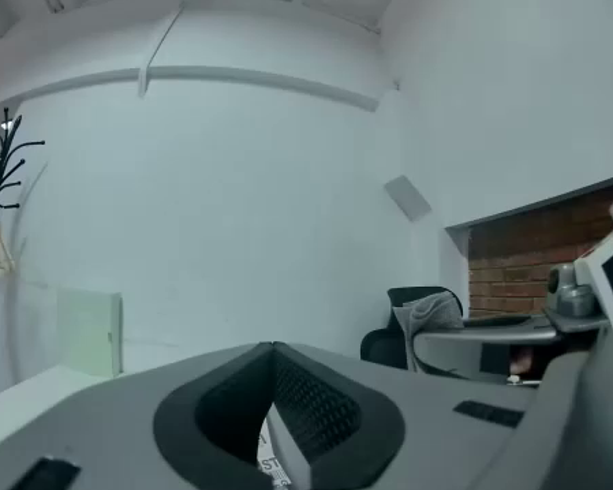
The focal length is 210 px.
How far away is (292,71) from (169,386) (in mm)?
1320

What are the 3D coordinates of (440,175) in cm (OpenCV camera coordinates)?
(64.1, -32.1, 89.4)

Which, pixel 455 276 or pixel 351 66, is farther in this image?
pixel 351 66

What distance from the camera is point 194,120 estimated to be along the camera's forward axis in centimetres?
76.9

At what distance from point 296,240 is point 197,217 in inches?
16.22

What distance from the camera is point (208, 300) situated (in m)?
0.701

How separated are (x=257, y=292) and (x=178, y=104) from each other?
37.93 inches

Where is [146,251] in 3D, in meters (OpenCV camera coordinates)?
(-0.605, 0.030, 0.645)

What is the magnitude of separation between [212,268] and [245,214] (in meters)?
0.247

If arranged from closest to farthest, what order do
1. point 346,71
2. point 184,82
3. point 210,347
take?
point 210,347
point 184,82
point 346,71

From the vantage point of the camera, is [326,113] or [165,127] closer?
[165,127]

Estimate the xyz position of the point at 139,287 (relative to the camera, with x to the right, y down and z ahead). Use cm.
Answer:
(-62.2, 16.8, 62.0)

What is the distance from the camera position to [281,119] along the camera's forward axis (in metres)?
0.907

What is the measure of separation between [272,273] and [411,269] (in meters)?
0.701

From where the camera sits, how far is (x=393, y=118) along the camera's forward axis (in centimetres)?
111.1

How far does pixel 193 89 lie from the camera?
0.784 metres

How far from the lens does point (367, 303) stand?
0.911 meters

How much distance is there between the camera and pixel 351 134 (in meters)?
1.026

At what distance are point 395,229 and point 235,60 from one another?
1215mm

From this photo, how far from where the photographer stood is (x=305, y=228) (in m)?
0.862

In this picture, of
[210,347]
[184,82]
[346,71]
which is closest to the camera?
[210,347]

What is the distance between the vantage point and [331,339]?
835 mm

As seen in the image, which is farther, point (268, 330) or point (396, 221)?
point (396, 221)
